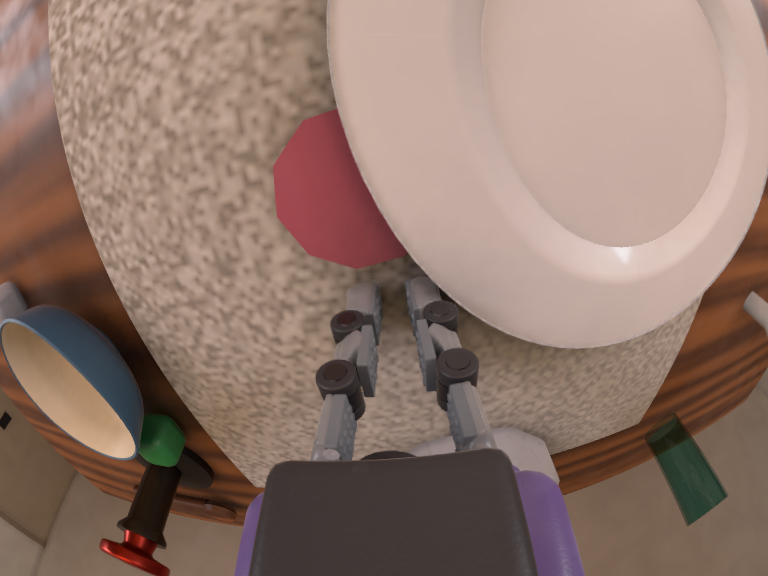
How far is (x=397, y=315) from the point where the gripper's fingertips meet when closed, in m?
0.020

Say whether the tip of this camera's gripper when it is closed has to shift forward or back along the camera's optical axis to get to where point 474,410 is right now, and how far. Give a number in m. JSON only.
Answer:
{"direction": "back", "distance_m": 0.052}

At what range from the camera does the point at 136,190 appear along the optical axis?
0.111m

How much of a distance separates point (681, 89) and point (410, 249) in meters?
0.158

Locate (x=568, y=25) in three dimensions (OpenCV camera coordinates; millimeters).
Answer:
(70, -100, 80)

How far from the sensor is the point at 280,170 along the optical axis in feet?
0.363

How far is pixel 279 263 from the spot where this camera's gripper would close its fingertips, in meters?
0.054

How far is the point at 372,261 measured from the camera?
13.2 centimetres

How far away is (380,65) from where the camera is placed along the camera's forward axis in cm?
8.2

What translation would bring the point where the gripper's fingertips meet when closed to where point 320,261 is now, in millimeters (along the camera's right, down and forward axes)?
(-31, -22, 4)

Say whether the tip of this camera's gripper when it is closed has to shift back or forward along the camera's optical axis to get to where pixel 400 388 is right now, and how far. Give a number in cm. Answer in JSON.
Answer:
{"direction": "forward", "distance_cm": 4.6}

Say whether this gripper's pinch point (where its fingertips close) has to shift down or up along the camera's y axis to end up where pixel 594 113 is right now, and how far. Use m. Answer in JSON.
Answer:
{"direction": "up", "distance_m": 0.082}

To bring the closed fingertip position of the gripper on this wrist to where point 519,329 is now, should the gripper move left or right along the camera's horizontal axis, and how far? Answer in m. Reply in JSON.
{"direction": "right", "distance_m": 0.056}

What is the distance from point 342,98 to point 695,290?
0.699 feet

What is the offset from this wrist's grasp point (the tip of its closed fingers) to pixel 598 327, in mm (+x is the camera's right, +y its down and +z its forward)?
(104, 9, 9)

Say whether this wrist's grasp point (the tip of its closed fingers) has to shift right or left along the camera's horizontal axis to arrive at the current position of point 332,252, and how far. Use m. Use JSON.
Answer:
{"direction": "left", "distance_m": 0.025}

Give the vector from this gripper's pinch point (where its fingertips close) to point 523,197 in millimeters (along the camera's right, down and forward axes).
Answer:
(49, -46, -16)

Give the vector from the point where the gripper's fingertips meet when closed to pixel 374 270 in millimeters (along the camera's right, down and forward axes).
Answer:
(-8, -19, 7)

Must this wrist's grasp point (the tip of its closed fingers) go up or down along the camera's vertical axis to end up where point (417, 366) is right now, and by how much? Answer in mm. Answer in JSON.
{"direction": "down", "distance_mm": 30}

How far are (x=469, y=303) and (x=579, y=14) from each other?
0.424 ft
